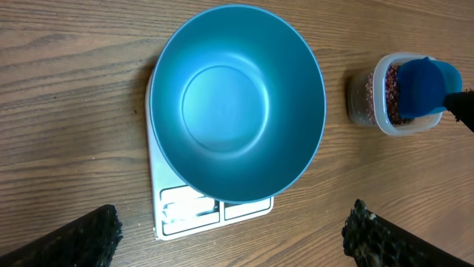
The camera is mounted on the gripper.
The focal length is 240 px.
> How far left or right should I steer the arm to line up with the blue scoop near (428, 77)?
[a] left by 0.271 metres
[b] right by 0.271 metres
b
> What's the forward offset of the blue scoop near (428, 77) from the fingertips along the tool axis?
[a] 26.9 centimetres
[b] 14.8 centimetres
a
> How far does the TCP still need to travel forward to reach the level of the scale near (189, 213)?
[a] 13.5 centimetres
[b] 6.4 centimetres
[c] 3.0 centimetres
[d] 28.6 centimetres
a
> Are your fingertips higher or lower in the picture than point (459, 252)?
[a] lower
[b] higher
b
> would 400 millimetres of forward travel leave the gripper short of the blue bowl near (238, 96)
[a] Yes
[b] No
b
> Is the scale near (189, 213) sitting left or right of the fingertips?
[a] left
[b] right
a
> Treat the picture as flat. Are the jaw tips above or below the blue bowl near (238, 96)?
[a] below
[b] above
a
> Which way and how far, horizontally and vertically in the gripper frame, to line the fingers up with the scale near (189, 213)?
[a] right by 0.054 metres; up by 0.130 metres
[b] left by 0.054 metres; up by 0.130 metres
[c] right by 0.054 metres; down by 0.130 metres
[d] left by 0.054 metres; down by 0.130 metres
d
